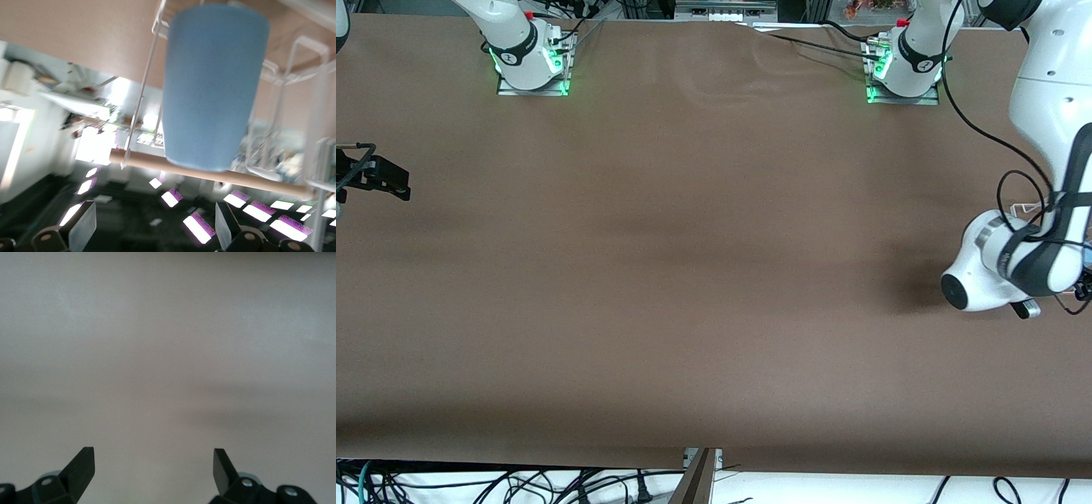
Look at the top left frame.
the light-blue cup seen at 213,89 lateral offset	Right: 4 centimetres
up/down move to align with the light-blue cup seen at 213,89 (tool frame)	Up: 9 centimetres
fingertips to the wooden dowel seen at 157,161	4 centimetres
